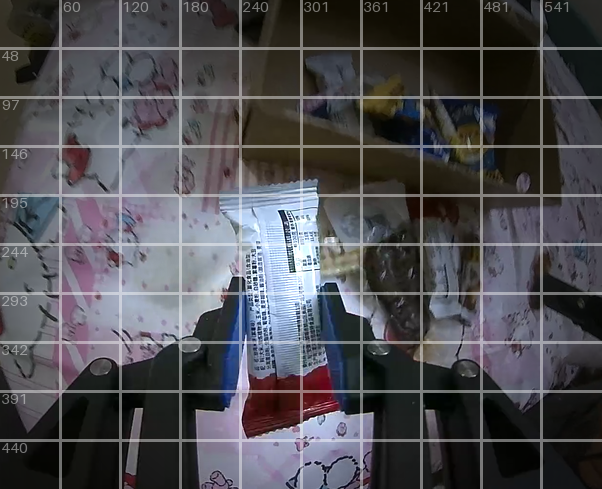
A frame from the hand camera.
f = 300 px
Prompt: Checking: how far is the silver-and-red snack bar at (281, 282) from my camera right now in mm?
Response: about 116 mm

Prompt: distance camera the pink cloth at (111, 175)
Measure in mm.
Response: about 175 mm

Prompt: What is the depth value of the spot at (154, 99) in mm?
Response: about 199 mm

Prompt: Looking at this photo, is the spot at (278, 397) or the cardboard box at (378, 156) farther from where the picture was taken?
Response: the cardboard box at (378, 156)

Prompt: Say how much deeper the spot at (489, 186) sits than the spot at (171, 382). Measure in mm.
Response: about 111 mm

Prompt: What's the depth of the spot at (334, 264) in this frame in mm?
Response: about 202 mm

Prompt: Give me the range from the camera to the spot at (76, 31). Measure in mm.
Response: about 194 mm

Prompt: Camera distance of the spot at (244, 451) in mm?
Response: about 161 mm

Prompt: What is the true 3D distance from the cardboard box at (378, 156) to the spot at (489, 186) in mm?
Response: about 89 mm

